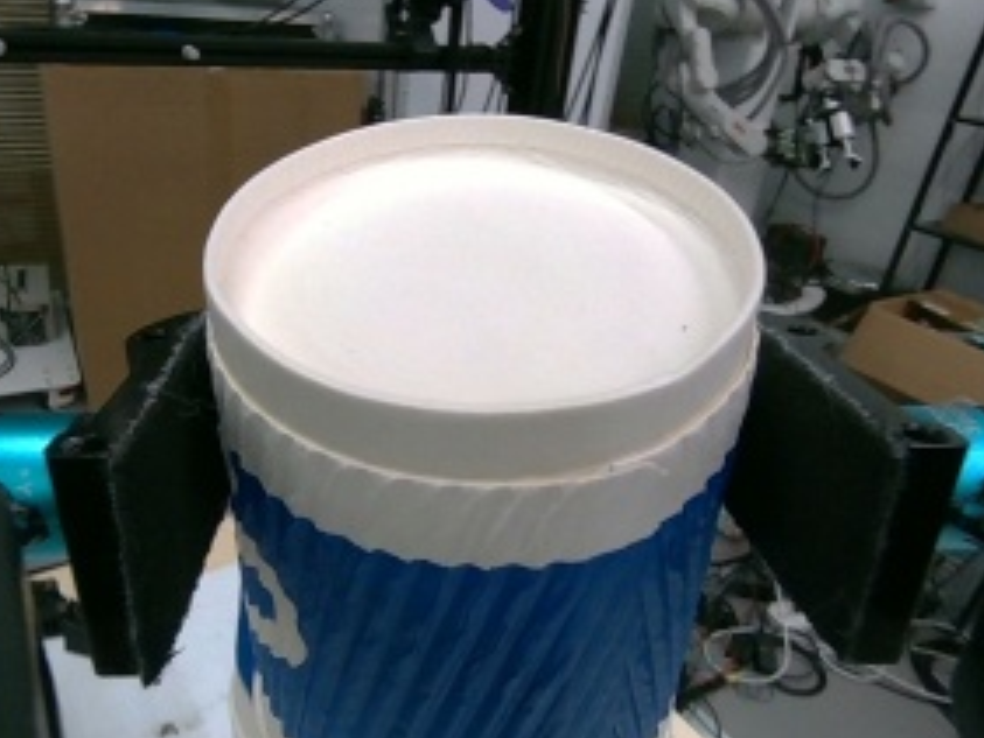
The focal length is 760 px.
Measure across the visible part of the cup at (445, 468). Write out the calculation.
True size ~ 5.5 cm
Endpoints: (229, 468), (723, 468)
Size in the image = 723 - 229 = 494 px
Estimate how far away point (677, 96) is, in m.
2.689
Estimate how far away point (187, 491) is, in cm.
8.6
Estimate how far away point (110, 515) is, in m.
0.072
